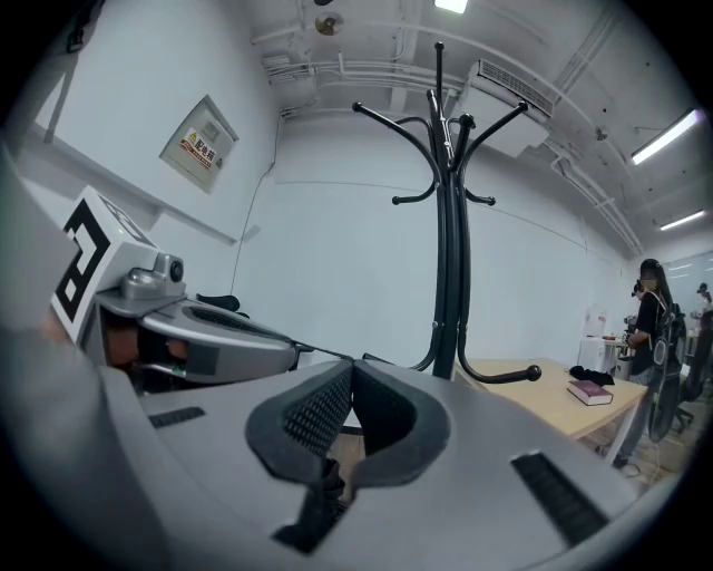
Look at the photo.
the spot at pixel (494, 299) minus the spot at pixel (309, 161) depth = -0.21 meters
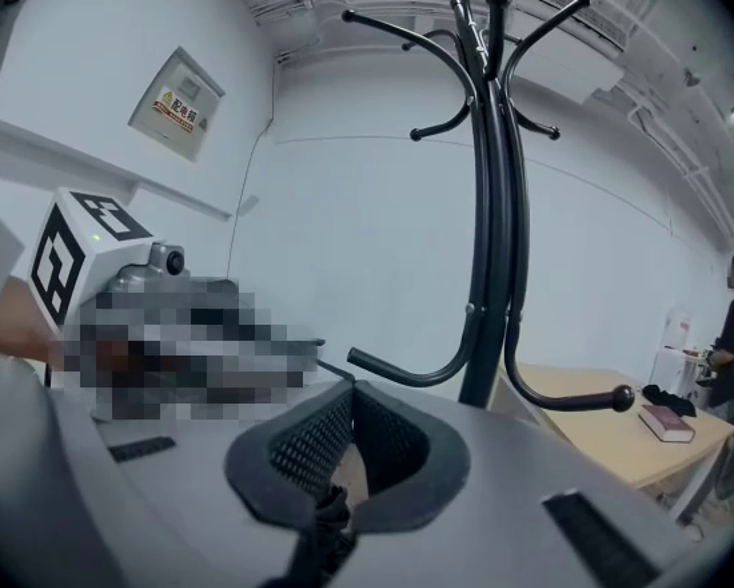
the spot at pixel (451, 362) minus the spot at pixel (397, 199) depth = -0.98 meters
